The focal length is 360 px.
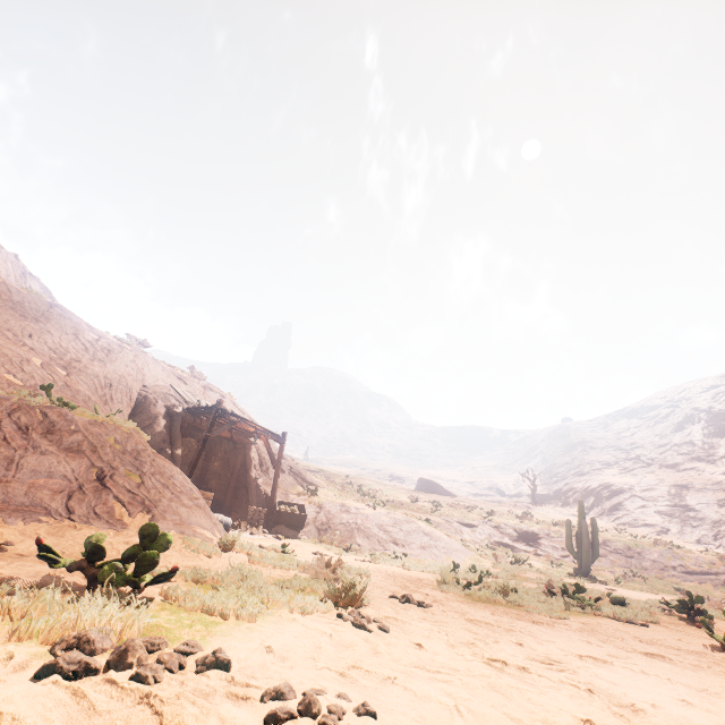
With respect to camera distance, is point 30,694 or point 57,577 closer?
point 30,694

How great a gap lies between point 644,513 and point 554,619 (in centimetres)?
5183

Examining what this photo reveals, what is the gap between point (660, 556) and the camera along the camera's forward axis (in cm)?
2484

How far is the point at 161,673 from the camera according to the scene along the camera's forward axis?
1790 millimetres

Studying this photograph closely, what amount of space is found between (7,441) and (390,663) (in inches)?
334

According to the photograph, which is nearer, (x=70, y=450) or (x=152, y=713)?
(x=152, y=713)

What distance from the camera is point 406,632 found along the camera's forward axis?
3568mm

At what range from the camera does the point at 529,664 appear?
3.17 metres

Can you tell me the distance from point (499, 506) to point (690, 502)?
2203 cm

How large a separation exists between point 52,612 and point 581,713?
357 cm

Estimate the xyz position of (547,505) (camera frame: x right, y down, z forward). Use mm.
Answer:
(30369, 23496, 59438)

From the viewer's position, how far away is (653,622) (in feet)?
24.4

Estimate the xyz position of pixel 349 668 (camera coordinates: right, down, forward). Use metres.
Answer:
(-0.08, 1.99, 2.35)

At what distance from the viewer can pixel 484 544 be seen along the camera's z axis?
84.3 ft

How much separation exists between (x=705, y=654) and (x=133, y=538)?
29.3ft

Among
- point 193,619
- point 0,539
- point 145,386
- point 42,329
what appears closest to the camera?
point 193,619

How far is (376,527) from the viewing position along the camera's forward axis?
1795cm

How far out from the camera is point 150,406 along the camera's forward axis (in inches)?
608

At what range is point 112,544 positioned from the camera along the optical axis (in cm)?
596

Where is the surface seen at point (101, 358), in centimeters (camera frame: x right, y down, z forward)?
(-1098, -17, 1524)

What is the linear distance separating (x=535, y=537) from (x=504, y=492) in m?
45.7

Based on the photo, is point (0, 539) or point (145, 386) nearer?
point (0, 539)

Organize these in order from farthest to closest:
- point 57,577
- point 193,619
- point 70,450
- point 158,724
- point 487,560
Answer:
1. point 487,560
2. point 70,450
3. point 57,577
4. point 193,619
5. point 158,724
